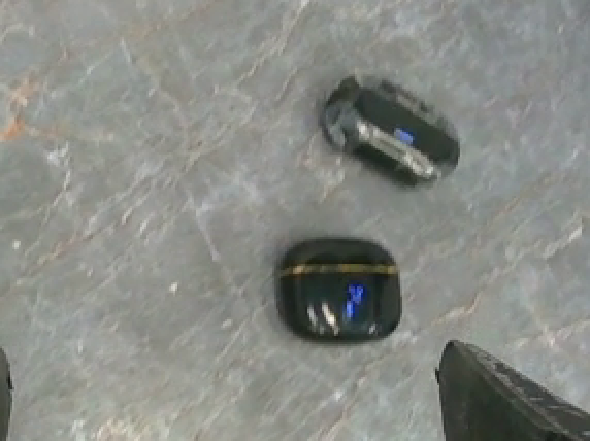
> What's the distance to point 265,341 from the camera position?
Somewhere near 33.0 cm.
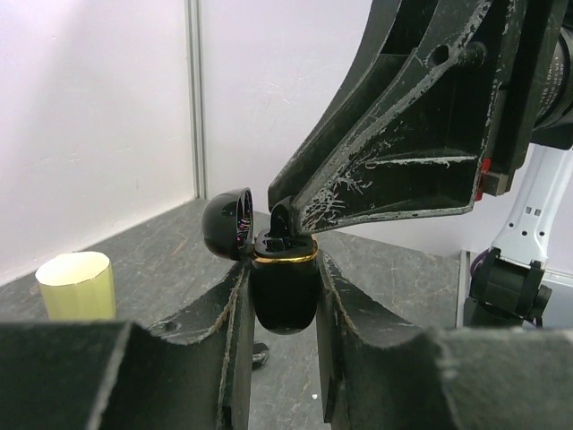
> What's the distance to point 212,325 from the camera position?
Somewhere near 7.6 cm.
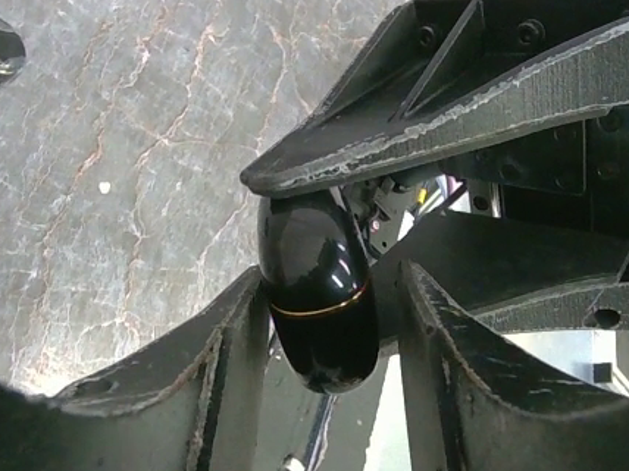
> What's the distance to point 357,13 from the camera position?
Somewhere near 58.8 cm.
